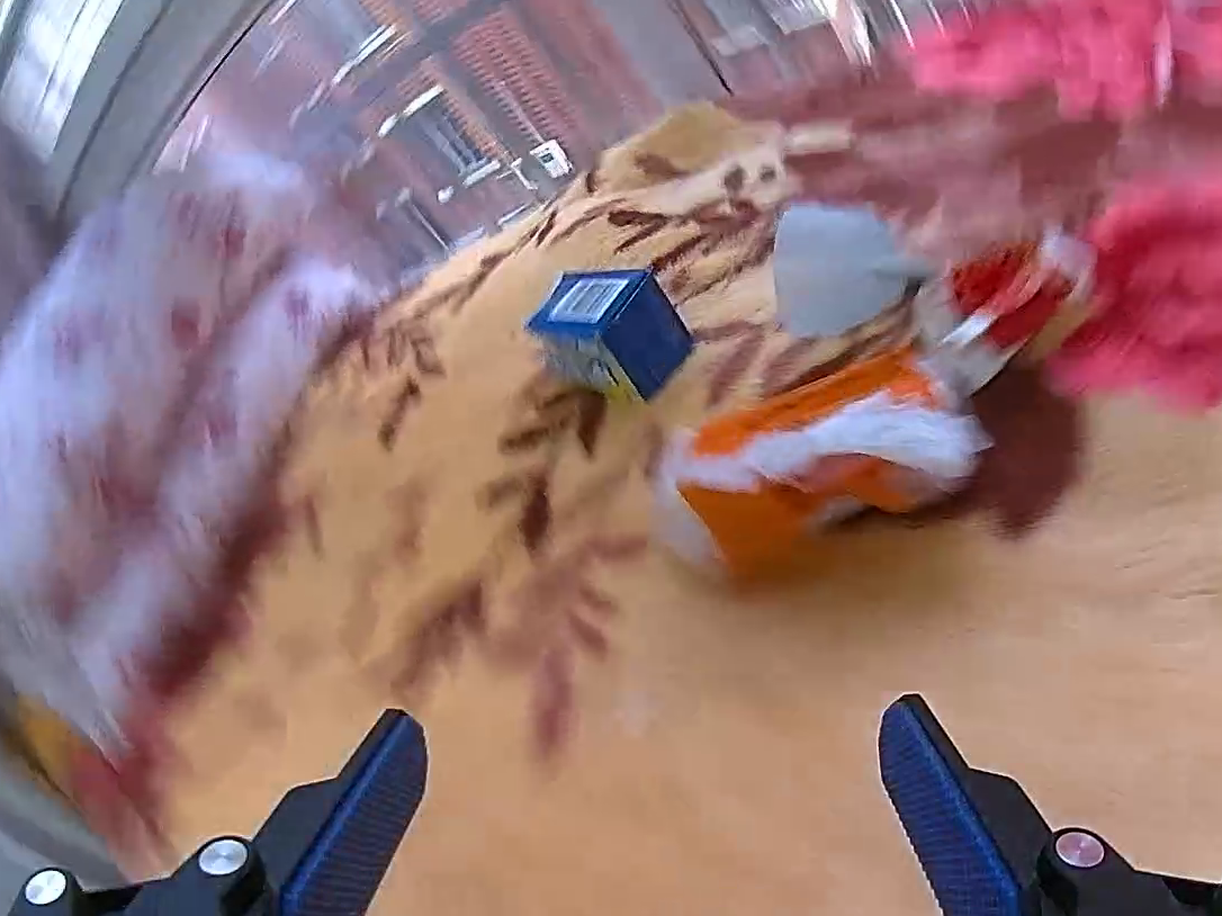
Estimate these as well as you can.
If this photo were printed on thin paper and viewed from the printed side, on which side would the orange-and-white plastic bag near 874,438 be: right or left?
Right
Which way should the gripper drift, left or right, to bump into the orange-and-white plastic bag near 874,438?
Right
